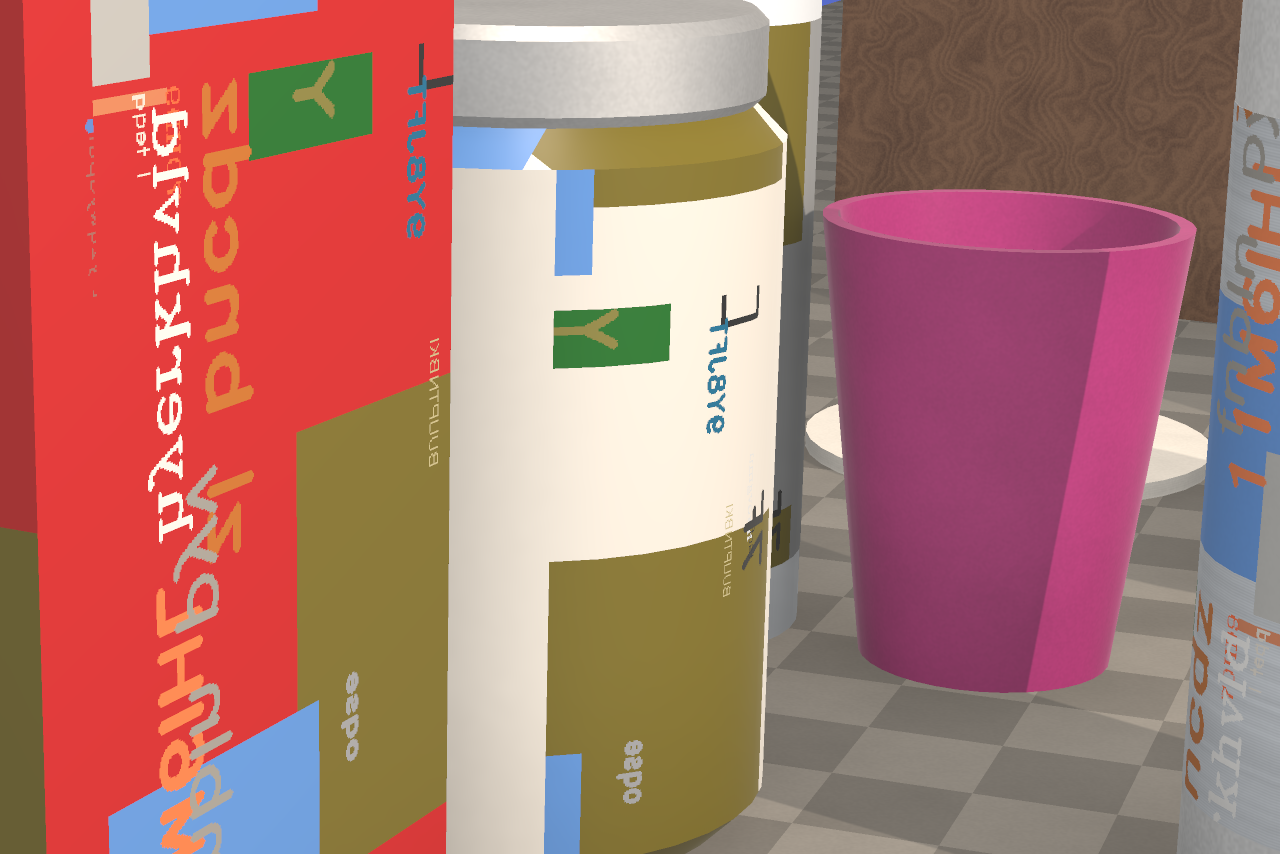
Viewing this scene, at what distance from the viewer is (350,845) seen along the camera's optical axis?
0.365 m

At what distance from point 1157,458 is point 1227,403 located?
0.274 meters

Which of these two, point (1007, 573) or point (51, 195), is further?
point (1007, 573)

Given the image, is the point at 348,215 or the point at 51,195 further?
the point at 348,215

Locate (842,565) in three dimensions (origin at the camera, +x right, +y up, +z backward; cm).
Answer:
(4.4, -3.0, -60.5)

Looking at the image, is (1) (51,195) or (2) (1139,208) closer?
(1) (51,195)

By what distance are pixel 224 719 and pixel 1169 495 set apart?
0.380 metres

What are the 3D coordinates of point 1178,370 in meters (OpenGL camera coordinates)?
(0.156, 0.016, -0.803)

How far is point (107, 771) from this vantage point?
0.312 metres

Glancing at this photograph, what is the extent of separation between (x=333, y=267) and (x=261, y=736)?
5.8 centimetres

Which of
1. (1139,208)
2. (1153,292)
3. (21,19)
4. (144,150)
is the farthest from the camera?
(1139,208)

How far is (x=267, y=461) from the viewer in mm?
334

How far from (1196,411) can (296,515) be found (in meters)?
0.456

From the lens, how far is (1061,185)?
0.885m

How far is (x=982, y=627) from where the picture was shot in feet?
1.711

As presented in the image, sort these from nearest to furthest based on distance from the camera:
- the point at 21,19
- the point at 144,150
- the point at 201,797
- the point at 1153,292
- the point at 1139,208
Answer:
the point at 21,19 < the point at 144,150 < the point at 201,797 < the point at 1153,292 < the point at 1139,208

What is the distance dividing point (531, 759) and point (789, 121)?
0.525 feet

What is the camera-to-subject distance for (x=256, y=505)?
333 mm

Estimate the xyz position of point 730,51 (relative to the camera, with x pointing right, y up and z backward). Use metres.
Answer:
(0.014, 0.056, -0.415)

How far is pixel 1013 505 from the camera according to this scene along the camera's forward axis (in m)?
0.512

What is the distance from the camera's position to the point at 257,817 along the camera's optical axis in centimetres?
34.3

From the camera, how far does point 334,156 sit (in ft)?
1.113

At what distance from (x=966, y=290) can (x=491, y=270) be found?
0.127 m
